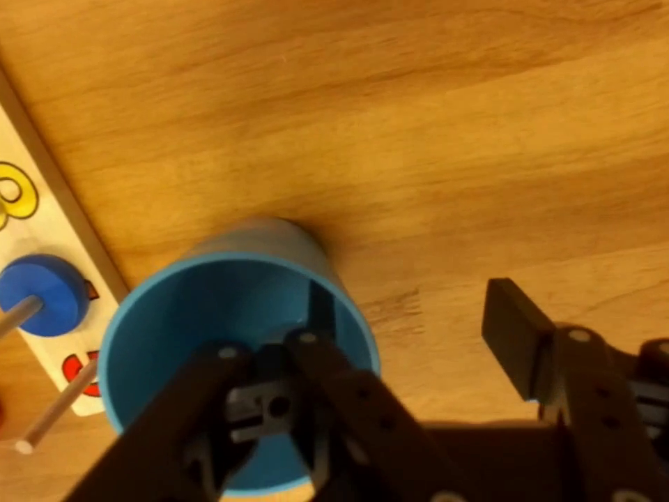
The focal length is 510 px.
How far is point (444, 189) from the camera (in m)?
0.20
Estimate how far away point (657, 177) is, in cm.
19.1
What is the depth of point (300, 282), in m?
0.22
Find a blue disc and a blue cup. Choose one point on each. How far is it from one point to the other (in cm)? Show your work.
Blue disc: at (41, 276), depth ≈ 21.4 cm
Blue cup: at (230, 295), depth ≈ 22.2 cm
Offset across the image ≈ 7.8 cm
Depth offset = 22.2 − 21.4 = 0.8 cm
Straight-line distance = √(offset across the image² + depth offset²) = √(7.8² + 0.8²) = 7.8 cm
